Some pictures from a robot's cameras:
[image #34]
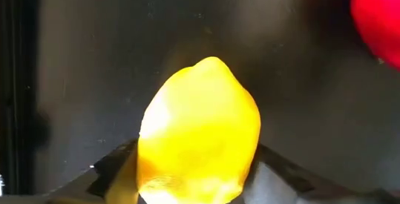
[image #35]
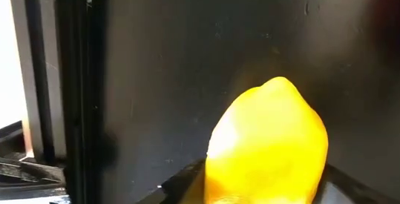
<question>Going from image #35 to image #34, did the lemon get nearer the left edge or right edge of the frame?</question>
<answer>Left edge</answer>
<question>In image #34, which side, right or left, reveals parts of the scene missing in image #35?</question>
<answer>Right</answer>
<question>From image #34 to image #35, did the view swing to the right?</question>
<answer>No</answer>
